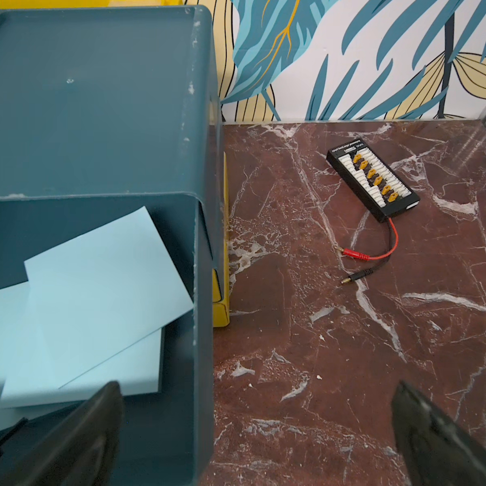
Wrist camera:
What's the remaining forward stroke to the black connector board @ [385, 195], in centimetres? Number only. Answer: 33.6
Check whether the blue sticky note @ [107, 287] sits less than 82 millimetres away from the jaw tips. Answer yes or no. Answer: No
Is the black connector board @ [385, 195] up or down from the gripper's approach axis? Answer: down
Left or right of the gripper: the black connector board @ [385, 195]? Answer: right
